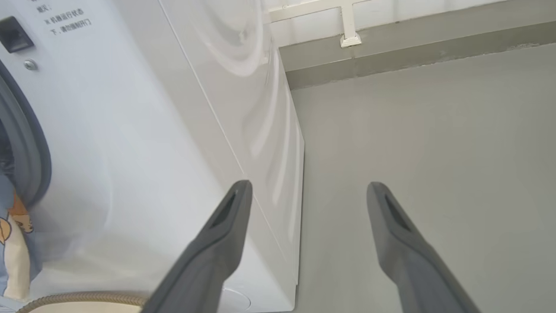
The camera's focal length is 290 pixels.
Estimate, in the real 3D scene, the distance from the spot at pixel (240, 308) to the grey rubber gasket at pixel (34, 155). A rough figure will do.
30cm

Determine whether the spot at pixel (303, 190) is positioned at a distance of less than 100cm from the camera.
yes

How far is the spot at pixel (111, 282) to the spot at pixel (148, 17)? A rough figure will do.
34cm

